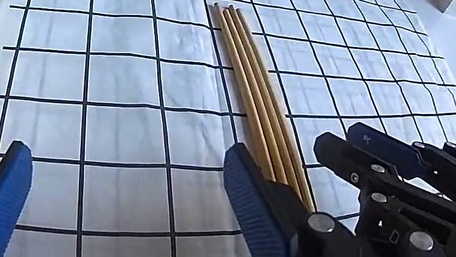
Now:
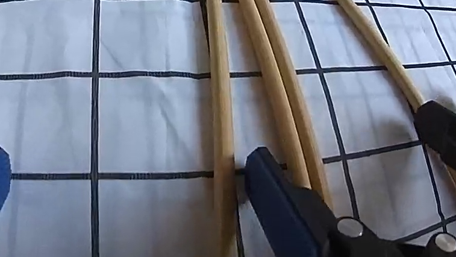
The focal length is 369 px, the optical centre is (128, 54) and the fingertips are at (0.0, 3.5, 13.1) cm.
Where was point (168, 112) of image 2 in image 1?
[207, 135]
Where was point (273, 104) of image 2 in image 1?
[252, 133]
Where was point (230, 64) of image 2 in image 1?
[237, 108]
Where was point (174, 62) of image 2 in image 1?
[209, 105]
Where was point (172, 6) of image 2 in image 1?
[204, 70]
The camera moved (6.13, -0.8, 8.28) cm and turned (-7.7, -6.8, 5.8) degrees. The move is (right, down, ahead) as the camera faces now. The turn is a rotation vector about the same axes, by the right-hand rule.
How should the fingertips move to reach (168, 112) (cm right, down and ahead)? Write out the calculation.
In image 1: (207, 135)
Lens distortion: small
Corrected for the turn = (207, 135) rotated by (7.7, 6.8, -5.8) degrees = (258, 75)
Parallax in x = 258 - 168 = 90 px
Pixels from centre = 258 - 128 = 130 px
Depth = (focal length × move right - pixels from centre × move ahead) / parallax = (369 × 6.13 - 130 × 8.28) / 90 = (2261.97 - 1076.4) / 90 = 1185.57 / 90 = 13.2 cm
Right of the camera = (x - centre x) × depth / focal length = (168 - 128) × 13.2 / 369 = 1.4 cm
Down from the camera = (y - centre y) × depth / focal length = (112 - 54) × 13.2 / 369 = 2.1 cm
From the fingertips = (right, down, depth) - fingertips = (1.4, 2.1, 13.2) - (0.0, 3.5, 13.1) = (1.4, -1.4, 0.1) cm
Is that point where the fingertips would close? maybe
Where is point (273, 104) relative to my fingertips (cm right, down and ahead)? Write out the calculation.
In image 1: (252, 133)
Lens distortion: too large to triangulate
Estimated depth ≈ 13.1 cm
Right of the camera ≈ 5.5 cm
Down from the camera ≈ 1.9 cm
From the fingertips = (right, down, depth) - fingertips = (5.5, 1.9, 13.1) - (0.0, 3.5, 13.1) = (5.5, -1.6, 0.0) cm
Is that point where the fingertips would close? no
